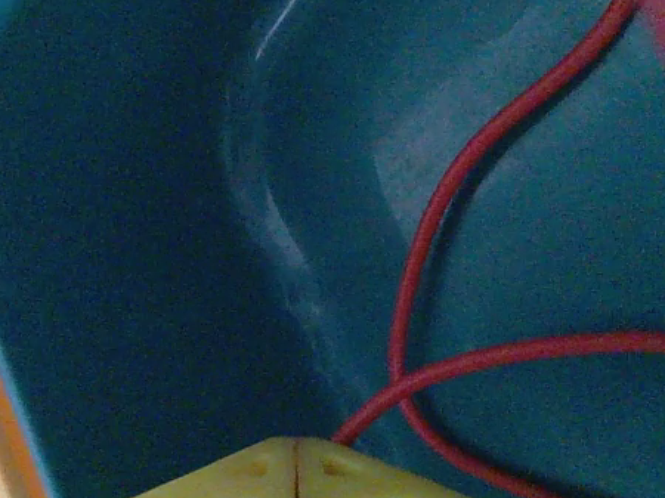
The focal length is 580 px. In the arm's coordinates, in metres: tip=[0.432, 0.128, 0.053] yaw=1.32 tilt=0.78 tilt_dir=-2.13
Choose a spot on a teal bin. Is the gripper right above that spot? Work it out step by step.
Teal bin: pixel (209, 95)
Where the gripper would land: (402, 397)
Error right in the image ≈ -0.047 m
Error up in the image ≈ 0.059 m
Image right, in the arm's axes = (cos(yaw), sin(yaw)) = (cos(1.32), sin(1.32)) = (0.248, 0.969)
Image up, in the arm's axes = (-sin(yaw), cos(yaw)) = (-0.969, 0.248)
Move = error right × image right + error up × image up = -0.047 × (0.248, 0.969) + 0.059 × (-0.969, 0.248) = (-0.069, -0.031) m
Target = tip + move = (0.432, 0.128) + (-0.069, -0.031) = (0.363, 0.097) m
Length of the move = √((-0.069)² + (-0.031)²) = 0.076 m
Lined up (within 0.02 m)? 0.076 ≥ 0.02, so no
